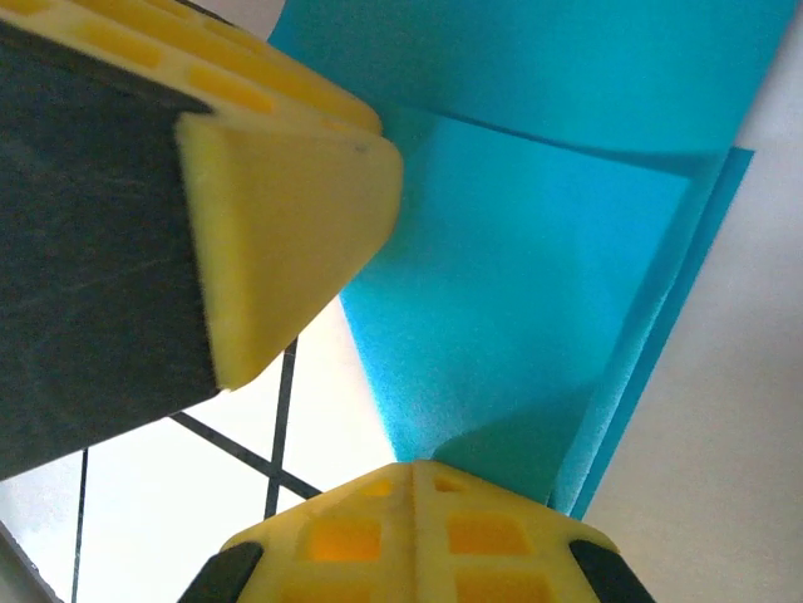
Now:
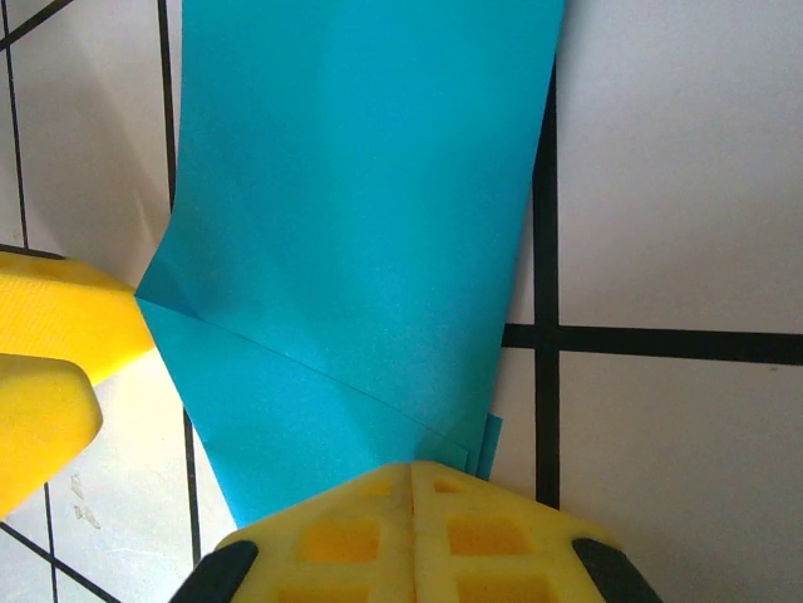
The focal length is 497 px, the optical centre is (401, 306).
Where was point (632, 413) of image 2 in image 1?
out of view
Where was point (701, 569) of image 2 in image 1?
out of view
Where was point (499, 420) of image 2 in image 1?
moved
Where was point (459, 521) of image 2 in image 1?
on the gripper
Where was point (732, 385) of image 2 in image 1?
out of view
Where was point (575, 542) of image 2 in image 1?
on the gripper
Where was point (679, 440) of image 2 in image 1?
out of view
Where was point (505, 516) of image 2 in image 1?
on the gripper
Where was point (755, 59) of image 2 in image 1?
out of view
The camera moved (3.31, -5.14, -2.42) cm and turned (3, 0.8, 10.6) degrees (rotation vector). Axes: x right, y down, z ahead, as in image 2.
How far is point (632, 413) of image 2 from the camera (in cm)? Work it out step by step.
Match in image 1: out of view, so can't triangulate
Depth by eye: about 7.3 cm
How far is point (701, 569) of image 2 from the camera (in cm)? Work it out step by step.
Match in image 1: out of view, so can't triangulate
Depth by eye: about 6.9 cm
